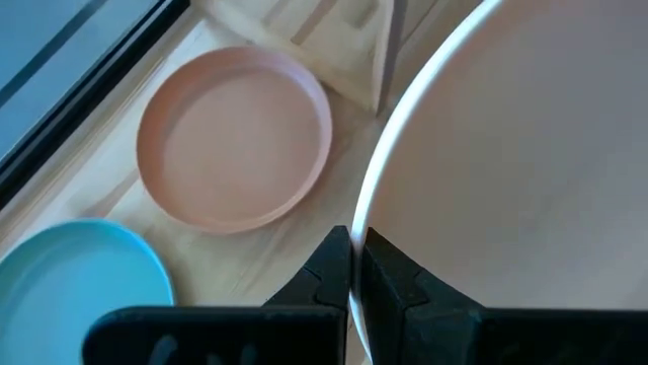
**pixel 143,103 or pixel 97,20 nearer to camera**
Pixel 143,103.

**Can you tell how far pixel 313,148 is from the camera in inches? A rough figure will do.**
About 12 inches.

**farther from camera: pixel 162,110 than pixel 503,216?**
Yes.

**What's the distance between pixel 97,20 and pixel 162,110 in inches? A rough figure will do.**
About 64 inches.

